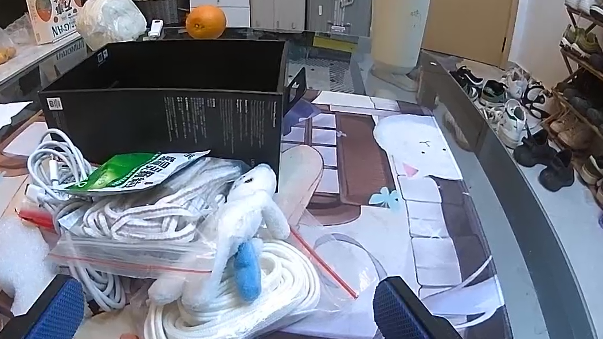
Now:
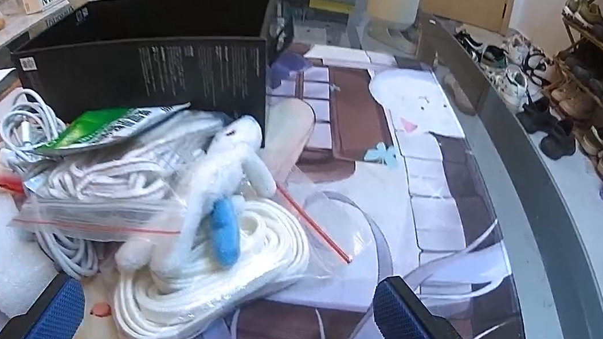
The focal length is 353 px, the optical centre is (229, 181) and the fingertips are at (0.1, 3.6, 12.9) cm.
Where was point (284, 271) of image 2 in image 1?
[299, 305]
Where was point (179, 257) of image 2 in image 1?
[209, 294]
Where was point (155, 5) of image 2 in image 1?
[174, 53]
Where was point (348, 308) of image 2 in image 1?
[355, 338]
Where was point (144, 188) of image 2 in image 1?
[176, 231]
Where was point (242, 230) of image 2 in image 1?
[262, 269]
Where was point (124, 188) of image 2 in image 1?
[158, 230]
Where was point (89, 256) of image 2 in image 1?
[117, 289]
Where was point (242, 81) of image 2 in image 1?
[259, 131]
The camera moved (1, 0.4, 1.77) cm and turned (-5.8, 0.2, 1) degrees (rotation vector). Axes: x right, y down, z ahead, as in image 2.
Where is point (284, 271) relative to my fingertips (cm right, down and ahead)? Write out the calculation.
In image 1: (299, 305)
Lens distortion: too large to triangulate
Estimated depth ≈ 14.3 cm
Right of the camera = (x - centre x) × depth / focal length = (284 - 229) × 14.3 / 353 = 2.2 cm
Down from the camera = (y - centre y) × depth / focal length = (271 - 181) × 14.3 / 353 = 3.6 cm
From the fingertips = (right, down, depth) - fingertips = (2.2, 3.6, 14.3) - (0.1, 3.6, 12.9) = (2.1, 0.0, 1.4) cm
Between the fingers? maybe
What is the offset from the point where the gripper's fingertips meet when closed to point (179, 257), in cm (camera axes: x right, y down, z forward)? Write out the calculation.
In image 1: (209, 294)
Lens distortion: small
Without the rotation = (209, 294) rotated by (5.8, -0.2, -1) degrees = (210, 256)
Parallax in x = 210 - 179 = 31 px
Pixels from centre = 210 - 229 = -19 px
Depth = (focal length × move right - pixels from centre × move ahead) / parallax = (353 × 1 - (-19) × 1.77) / 31 = (353 - (-33.63)) / 31 = 386.63 / 31 = 12.5 cm
Right of the camera = (x - centre x) × depth / focal length = (179 - 229) × 12.5 / 353 = -1.8 cm
Down from the camera = (y - centre y) × depth / focal length = (257 - 181) × 12.5 / 353 = 2.7 cm
From the fingertips = (right, down, depth) - fingertips = (-1.8, 2.7, 12.5) - (0.1, 3.6, 12.9) = (-1.9, -0.9, -0.4) cm
Between the fingers? yes
